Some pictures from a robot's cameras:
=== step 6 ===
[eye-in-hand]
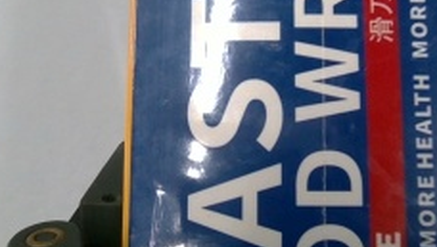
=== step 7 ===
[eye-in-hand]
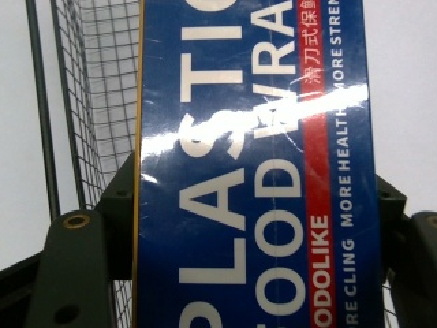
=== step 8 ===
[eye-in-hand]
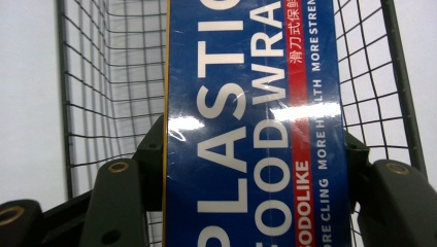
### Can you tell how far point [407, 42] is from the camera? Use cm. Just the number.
19.1

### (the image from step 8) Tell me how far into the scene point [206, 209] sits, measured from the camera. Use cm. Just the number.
6.9

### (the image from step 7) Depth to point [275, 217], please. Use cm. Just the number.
7.2

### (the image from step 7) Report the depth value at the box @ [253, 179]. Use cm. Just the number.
7.3

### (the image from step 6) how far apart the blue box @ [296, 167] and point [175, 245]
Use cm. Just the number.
2.4

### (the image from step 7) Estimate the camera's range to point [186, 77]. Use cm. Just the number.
7.7

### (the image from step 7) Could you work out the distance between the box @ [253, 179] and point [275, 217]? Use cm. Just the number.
1.1

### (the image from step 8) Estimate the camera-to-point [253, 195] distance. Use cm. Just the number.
6.9

